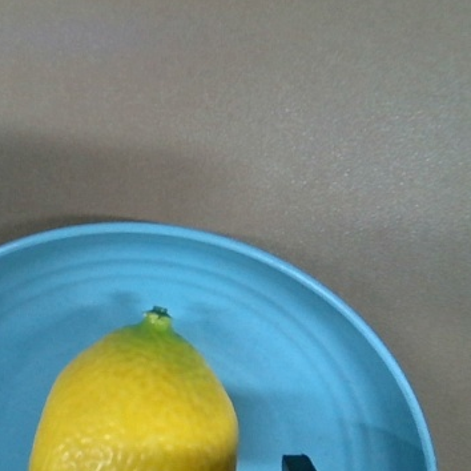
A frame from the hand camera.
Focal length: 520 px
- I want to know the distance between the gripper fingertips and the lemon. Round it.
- Approximately 5 centimeters.
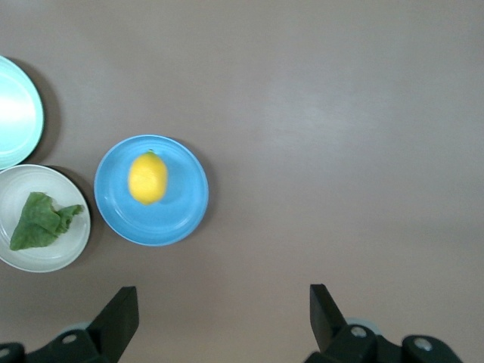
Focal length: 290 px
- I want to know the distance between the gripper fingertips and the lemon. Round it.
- Approximately 34 centimeters.
